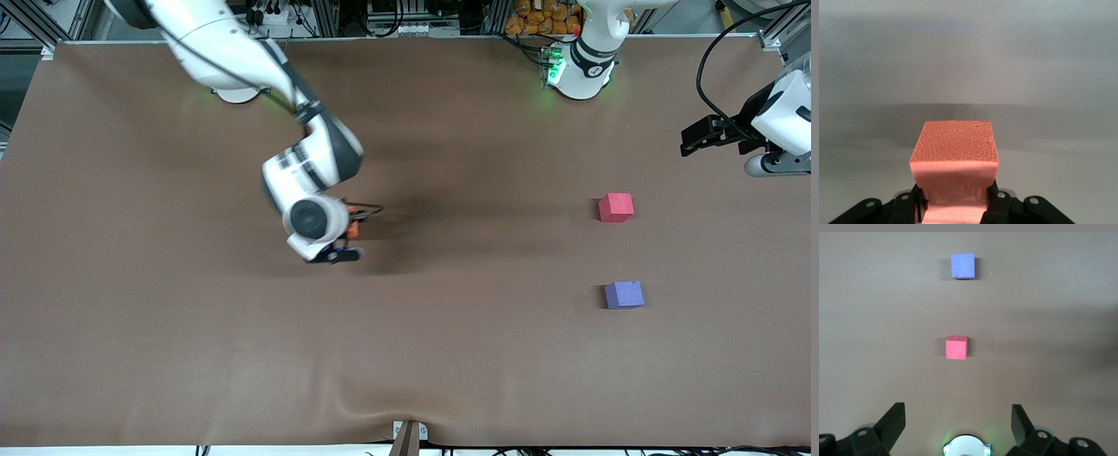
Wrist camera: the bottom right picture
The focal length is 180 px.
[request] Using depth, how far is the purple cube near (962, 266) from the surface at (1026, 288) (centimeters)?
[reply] 20.4cm
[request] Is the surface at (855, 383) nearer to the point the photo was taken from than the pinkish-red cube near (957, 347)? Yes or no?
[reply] no
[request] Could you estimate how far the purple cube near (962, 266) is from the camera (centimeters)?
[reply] 47.8cm
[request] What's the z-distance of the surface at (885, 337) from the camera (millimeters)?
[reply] 609mm
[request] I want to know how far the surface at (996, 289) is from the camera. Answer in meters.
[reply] 0.547m
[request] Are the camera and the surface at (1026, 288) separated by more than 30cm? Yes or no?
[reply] yes
